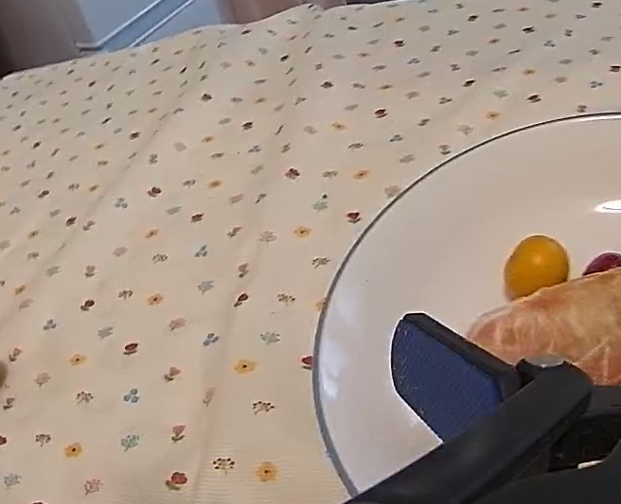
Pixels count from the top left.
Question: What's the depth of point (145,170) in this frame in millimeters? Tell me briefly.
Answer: About 408 millimetres.

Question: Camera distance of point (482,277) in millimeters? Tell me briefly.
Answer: 272 millimetres, roughly.

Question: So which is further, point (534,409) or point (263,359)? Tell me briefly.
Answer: Point (263,359).

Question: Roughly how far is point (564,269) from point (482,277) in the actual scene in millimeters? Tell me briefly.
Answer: 34 millimetres

